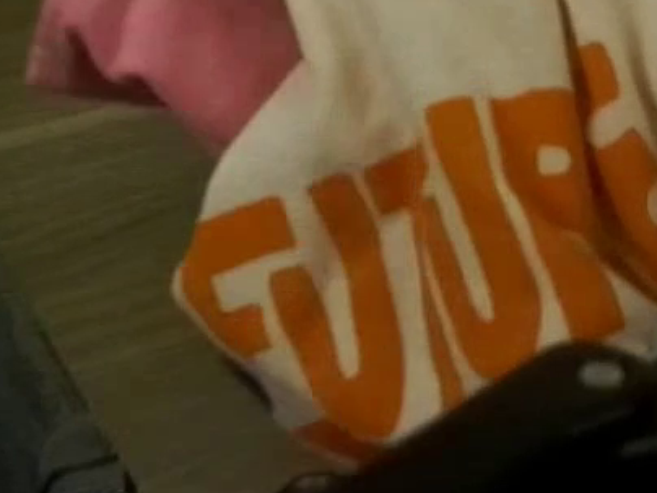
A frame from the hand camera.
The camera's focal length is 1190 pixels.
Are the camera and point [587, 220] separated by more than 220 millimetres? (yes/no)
no
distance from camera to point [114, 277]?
751 millimetres
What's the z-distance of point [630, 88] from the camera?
156 millimetres
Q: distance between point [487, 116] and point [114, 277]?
607 millimetres
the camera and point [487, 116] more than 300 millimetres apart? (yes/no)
no
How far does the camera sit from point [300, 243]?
174 millimetres
